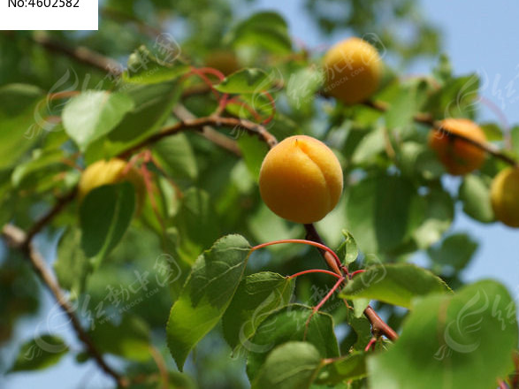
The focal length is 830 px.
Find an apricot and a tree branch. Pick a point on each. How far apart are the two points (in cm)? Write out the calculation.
Apricot: at (301, 179), depth ≈ 39.4 cm
Tree branch: at (369, 310), depth ≈ 36.9 cm
Offset in the image plane ≈ 6.6 cm
Depth offset = 39.4 - 36.9 = 2.5 cm
Straight-line distance = √(offset in the image plane² + depth offset²) = √(6.6² + 2.5²) = 7.1 cm
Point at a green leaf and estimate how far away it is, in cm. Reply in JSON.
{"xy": [206, 294], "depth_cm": 37.6}
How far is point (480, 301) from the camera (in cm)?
30.9
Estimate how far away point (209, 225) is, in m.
0.53
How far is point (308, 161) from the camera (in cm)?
39.8
